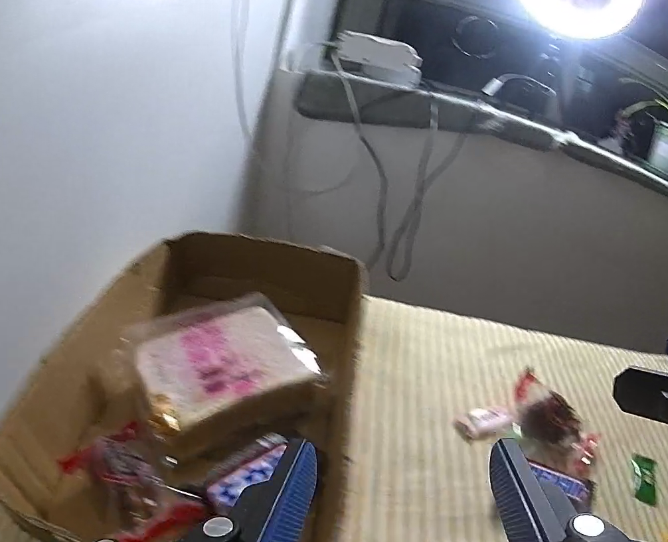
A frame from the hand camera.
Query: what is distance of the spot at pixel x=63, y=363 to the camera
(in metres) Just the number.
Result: 0.192
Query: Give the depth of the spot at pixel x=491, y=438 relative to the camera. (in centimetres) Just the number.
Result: 25.0
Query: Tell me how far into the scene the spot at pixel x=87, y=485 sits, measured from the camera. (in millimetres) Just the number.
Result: 174
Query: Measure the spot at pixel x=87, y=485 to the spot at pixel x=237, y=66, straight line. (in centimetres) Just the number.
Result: 48.6
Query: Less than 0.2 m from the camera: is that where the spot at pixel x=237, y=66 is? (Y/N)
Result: N
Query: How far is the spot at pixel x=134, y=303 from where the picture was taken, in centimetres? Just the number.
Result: 27.6
